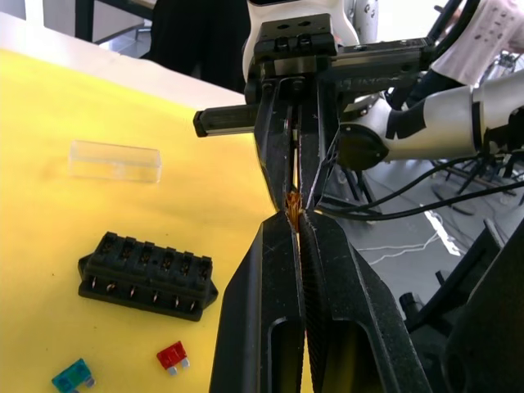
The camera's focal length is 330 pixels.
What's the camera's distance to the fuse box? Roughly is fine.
23 cm
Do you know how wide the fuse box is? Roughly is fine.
5 cm
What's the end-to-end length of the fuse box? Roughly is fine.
11 cm
